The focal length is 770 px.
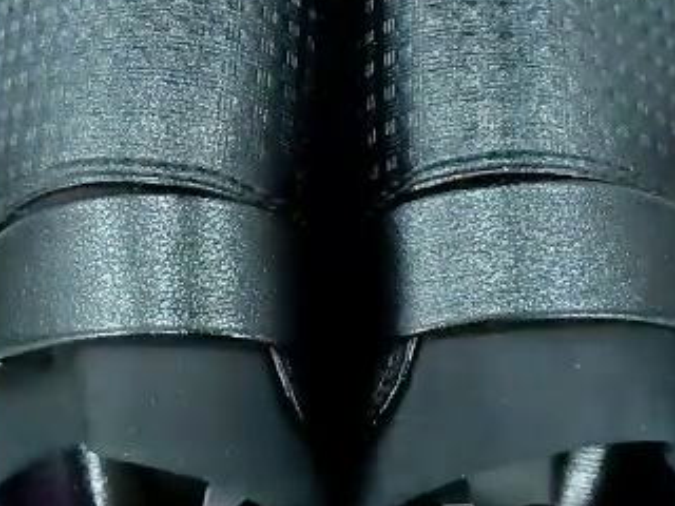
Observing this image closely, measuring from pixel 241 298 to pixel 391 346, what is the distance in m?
0.023

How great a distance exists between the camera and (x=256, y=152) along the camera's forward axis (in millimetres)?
115

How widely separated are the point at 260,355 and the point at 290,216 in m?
0.022

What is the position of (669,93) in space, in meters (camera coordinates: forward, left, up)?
(0.118, -0.056, 0.026)

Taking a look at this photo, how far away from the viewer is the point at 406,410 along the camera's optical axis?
10.8 cm

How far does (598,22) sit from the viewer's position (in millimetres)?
114

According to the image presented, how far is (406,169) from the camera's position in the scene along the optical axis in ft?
0.382

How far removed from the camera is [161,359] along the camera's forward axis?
0.103m

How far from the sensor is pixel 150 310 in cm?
10.3

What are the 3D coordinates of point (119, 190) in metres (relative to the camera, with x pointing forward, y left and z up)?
(0.108, 0.032, 0.009)

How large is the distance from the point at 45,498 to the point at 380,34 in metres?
0.093

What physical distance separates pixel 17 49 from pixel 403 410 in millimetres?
83

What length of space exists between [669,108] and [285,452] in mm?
82

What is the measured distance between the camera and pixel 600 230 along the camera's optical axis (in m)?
0.107

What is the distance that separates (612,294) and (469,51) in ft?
0.140

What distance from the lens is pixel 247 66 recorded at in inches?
4.57

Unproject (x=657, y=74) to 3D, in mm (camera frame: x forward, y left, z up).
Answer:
(117, -53, 29)

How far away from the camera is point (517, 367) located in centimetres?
10.5
